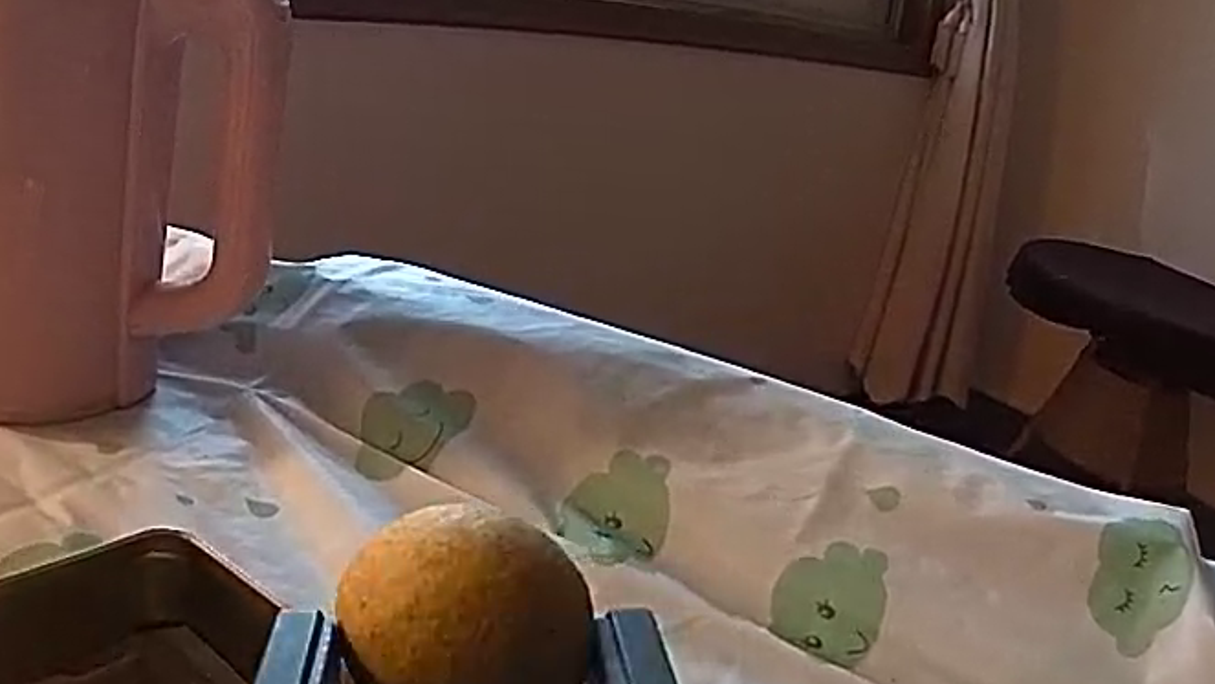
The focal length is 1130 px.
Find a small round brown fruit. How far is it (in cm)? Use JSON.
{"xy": [464, 613], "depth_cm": 10.8}
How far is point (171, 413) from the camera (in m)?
0.50
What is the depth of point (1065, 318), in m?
1.83
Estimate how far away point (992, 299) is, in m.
2.32
